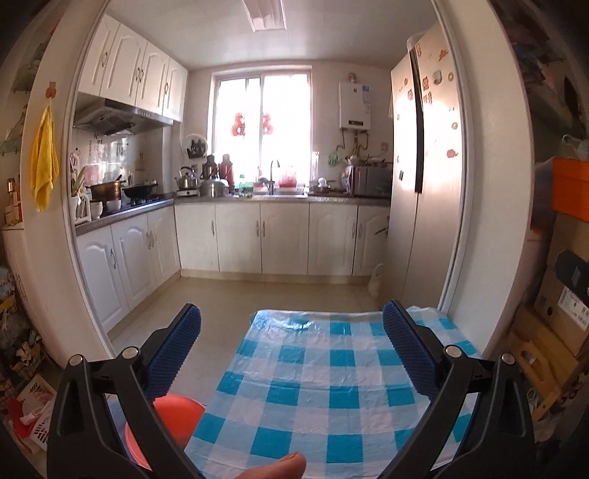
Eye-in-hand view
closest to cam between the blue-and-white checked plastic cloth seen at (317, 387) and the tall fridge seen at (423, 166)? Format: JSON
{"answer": "blue-and-white checked plastic cloth"}

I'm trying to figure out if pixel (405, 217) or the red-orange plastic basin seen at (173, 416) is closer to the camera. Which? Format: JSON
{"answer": "red-orange plastic basin seen at (173, 416)"}

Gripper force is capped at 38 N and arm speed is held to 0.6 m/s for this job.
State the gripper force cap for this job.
38 N

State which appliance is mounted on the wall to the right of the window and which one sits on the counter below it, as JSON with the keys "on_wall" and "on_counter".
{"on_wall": "white water heater", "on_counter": "microwave"}

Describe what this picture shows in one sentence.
A wide-angle view from a gripper looks over a covered surface into a bright kitchen with white cabinets, a window and a tall fridge.

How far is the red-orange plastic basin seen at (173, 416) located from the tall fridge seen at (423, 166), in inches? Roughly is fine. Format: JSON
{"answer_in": 53}

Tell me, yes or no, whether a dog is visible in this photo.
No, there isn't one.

